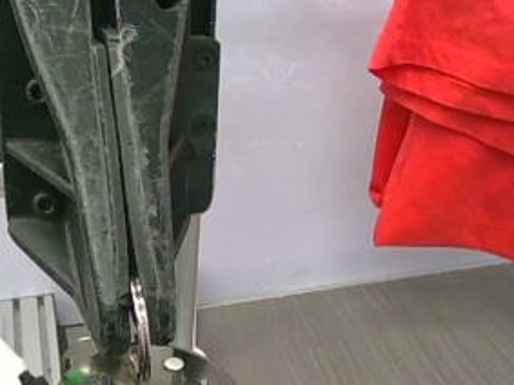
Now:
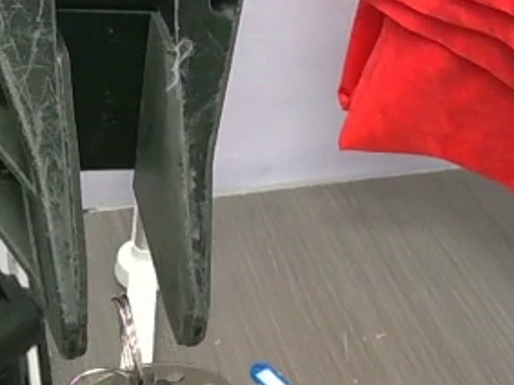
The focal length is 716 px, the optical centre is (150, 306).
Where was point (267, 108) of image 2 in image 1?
[300, 211]
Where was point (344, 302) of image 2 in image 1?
out of view
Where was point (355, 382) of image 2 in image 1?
out of view
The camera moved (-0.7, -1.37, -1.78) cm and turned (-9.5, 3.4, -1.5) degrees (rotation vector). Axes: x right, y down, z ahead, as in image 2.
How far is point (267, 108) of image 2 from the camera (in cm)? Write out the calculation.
Match in image 1: (300, 211)
Lens distortion: small
Corrected for the turn = (300, 211) rotated by (9.5, -3.4, 1.5) degrees = (265, 92)
Disparity in y = 92 - 108 = -16 px
Pixels from centre = 92 - 306 = -214 px
Depth = (focal length × move down - pixels from centre × move ahead) / disparity = (716 × (-1.37) - (-214) × (-1.78)) / (-16) = (-980.92 - 380.92) / (-16) = -1361.84 / (-16) = 85.1 cm
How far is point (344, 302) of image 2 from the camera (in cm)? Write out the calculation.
Match in image 1: out of view, so can't triangulate
Depth by eye ≈ 75.4 cm
